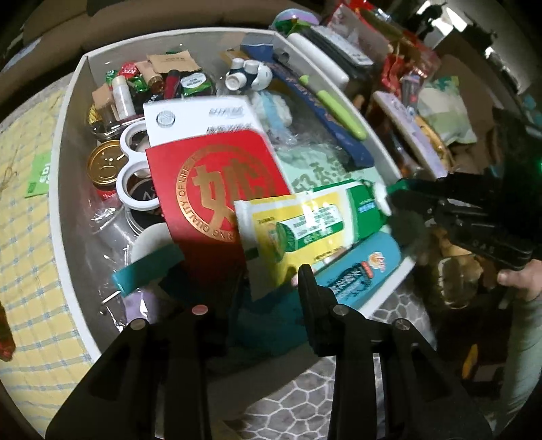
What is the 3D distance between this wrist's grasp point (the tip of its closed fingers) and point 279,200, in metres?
0.050

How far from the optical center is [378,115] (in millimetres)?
294

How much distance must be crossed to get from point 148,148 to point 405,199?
8.29 inches

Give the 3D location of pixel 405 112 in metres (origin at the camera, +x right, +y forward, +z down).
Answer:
(0.210, 0.243, -0.163)

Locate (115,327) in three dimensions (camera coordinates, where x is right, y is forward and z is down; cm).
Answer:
(-10.0, 9.4, 7.1)

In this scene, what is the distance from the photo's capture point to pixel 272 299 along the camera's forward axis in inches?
4.95

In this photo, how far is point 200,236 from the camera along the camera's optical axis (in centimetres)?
12.2

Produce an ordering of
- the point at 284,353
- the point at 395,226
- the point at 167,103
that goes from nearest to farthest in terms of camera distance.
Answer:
the point at 284,353, the point at 167,103, the point at 395,226

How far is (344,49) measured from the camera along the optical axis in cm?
25.6

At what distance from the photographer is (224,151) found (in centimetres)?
14.9

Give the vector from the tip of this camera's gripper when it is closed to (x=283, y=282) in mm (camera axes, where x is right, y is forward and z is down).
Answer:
(9, 3, 8)

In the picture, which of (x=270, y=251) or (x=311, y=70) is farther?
(x=311, y=70)

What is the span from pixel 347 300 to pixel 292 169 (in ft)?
0.389

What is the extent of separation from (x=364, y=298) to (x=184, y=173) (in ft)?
0.511

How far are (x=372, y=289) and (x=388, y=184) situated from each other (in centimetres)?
13.4

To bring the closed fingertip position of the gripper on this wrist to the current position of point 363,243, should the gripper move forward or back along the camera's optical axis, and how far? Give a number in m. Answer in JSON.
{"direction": "forward", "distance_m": 0.025}

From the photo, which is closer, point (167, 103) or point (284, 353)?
point (284, 353)

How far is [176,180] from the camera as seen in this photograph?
12.6 centimetres

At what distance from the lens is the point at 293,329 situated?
11.9cm

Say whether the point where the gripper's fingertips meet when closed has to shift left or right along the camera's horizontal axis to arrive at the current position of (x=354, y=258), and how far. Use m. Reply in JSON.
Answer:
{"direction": "right", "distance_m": 0.063}

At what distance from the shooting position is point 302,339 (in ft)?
0.385

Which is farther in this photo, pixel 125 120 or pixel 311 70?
pixel 311 70

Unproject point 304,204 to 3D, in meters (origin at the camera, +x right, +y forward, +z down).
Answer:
(0.027, 0.159, -0.011)

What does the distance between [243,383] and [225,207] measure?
4.44 inches

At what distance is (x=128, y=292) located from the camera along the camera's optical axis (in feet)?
0.276

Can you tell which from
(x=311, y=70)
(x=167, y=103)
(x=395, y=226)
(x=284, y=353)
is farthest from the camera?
(x=311, y=70)

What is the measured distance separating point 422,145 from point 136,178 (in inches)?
13.18
